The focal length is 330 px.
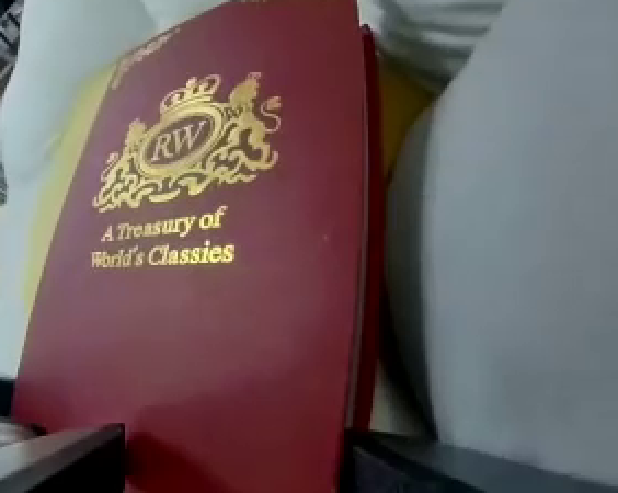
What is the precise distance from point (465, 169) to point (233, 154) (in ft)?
0.24

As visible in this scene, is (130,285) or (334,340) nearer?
(334,340)

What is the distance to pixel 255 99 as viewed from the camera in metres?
0.11

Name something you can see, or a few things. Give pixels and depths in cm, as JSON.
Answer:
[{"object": "book", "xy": [200, 277], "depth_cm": 9.7}]

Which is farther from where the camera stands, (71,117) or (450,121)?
(71,117)

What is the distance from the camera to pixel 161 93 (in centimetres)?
12.8

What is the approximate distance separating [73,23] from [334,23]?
391 millimetres

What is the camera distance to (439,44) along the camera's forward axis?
130 mm

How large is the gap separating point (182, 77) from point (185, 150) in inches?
1.56

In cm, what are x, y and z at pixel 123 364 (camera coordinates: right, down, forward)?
(-6.0, 4.0, 9.5)

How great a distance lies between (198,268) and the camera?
0.323 feet

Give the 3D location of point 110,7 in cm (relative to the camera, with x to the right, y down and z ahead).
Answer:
(-21.3, -28.9, 29.7)

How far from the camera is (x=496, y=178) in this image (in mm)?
90

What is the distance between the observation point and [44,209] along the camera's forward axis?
0.956ft

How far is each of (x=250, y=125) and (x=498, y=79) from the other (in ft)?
0.27

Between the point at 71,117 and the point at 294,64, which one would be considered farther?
the point at 71,117

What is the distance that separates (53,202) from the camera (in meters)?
0.28

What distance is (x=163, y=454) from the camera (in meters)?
0.08
